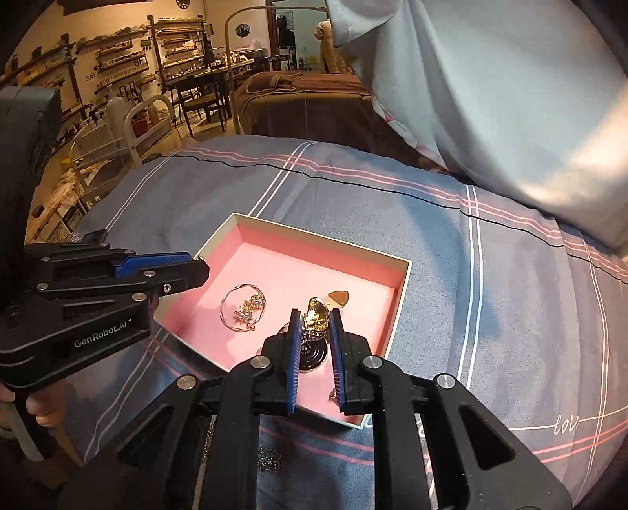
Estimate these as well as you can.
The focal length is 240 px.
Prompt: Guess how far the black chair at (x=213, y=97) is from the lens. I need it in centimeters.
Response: approximately 212.9 centimeters

